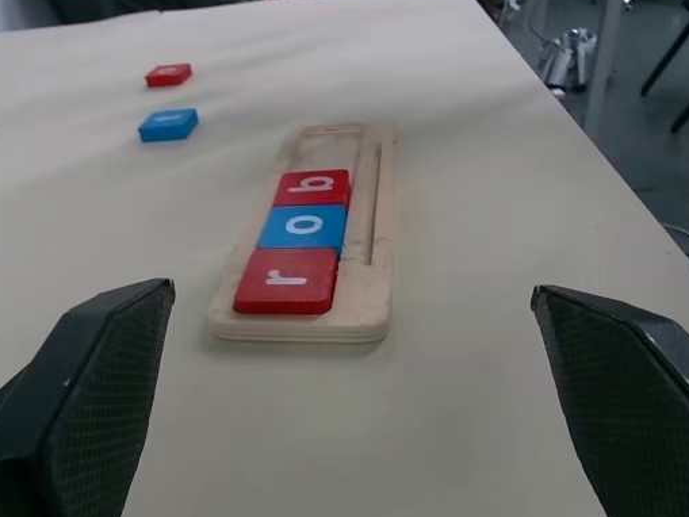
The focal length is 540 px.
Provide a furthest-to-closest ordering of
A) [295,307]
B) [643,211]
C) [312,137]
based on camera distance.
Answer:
[312,137], [643,211], [295,307]

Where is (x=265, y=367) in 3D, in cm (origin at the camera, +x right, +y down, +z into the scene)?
(-2.7, 3.8, 18.1)

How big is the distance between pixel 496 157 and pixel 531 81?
0.432 ft

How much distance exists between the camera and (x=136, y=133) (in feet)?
1.248

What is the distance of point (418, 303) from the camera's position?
20.3 centimetres

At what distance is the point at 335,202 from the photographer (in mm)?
245

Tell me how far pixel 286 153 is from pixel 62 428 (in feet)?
0.879

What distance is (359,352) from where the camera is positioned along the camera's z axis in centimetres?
18.4

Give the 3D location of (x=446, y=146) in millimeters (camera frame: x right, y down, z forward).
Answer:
(58, -65, 312)

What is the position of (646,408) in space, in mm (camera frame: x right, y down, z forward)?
(40, 20, 71)

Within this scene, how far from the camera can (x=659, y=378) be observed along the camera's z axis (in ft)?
0.225

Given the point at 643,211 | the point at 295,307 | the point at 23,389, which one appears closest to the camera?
the point at 23,389

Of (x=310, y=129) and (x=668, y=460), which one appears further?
(x=310, y=129)

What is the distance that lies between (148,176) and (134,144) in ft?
0.201

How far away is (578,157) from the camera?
288mm

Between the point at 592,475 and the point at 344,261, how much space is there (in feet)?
0.459

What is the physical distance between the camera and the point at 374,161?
11.55 inches

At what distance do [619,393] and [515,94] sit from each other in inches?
13.07

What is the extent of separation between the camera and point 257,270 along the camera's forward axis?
0.206 meters

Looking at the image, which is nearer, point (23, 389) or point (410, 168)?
point (23, 389)

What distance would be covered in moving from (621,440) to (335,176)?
0.672ft

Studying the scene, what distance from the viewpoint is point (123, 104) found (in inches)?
17.24

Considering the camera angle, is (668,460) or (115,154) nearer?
(668,460)
